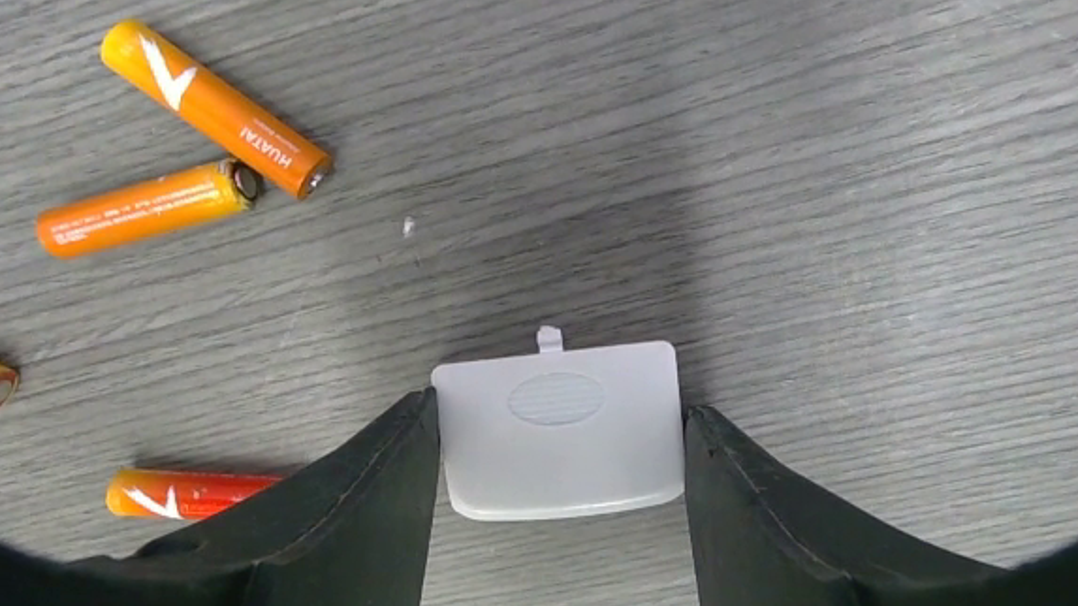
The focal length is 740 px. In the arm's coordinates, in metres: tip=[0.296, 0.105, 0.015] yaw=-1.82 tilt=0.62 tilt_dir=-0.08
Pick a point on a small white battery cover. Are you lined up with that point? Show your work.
Small white battery cover: at (559, 445)
Going straight down, the gripper lands at: (561, 419)
Error right in the image ≈ 0.001 m
Error up in the image ≈ -0.003 m
Image right, in the arm's axes = (cos(yaw), sin(yaw)) = (cos(-1.82), sin(-1.82)) = (-0.247, -0.969)
Image up, in the arm's axes = (-sin(yaw), cos(yaw)) = (0.969, -0.247)
Move = error right × image right + error up × image up = 0.001 × (-0.247, -0.969) + (-0.003) × (0.969, -0.247) = (-0.003, 0.000) m
Target = tip + move = (0.296, 0.105) + (-0.003, 0.000) = (0.293, 0.105) m
Length of the move = √((-0.003)² + 0.000²) = 0.003 m
Lined up (within 0.02 m)? 0.003 < 0.02, so yes
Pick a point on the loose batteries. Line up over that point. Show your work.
Loose batteries: at (215, 106)
Going straight down, the gripper lands at: (561, 419)
Error right in the image ≈ -0.062 m
Error up in the image ≈ 0.061 m
Image right, in the arm's axes = (cos(yaw), sin(yaw)) = (cos(-1.82), sin(-1.82)) = (-0.247, -0.969)
Image up, in the arm's axes = (-sin(yaw), cos(yaw)) = (0.969, -0.247)
Move = error right × image right + error up × image up = -0.062 × (-0.247, -0.969) + 0.061 × (0.969, -0.247) = (0.074, 0.045) m
Target = tip + move = (0.296, 0.105) + (0.074, 0.045) = (0.370, 0.150) m
Length of the move = √(0.074² + 0.045²) = 0.087 m
Lined up already (within 0.02 m)? 0.087 ≥ 0.02, so no
